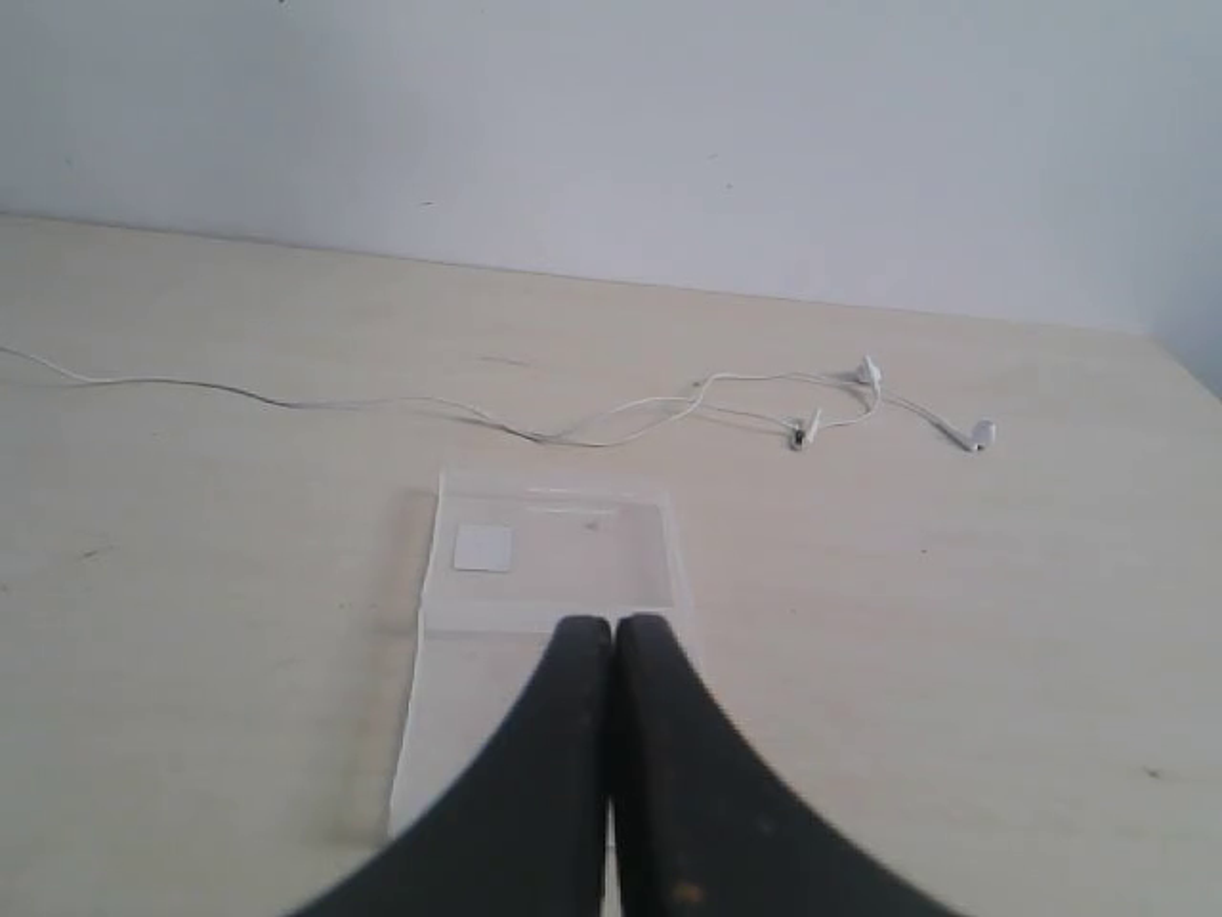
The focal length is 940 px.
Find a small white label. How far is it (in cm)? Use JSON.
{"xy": [482, 547], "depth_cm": 42.9}
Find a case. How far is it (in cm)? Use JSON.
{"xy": [556, 554], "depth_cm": 43.0}
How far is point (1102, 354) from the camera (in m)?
0.690
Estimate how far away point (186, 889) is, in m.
0.286
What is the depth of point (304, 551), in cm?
41.5
